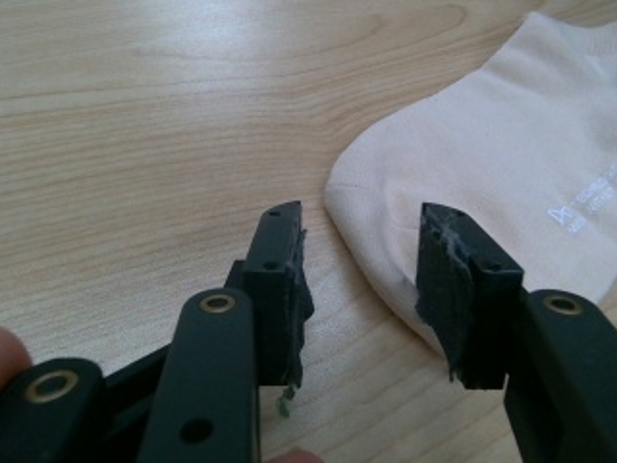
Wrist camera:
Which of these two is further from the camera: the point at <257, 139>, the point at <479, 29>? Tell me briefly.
Looks like the point at <479, 29>.
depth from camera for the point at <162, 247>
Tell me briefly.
That's 11 cm.
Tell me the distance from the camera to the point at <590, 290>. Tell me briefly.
The point at <590, 290> sits about 12 cm away.
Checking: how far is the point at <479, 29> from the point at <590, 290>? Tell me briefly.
approx 12 cm
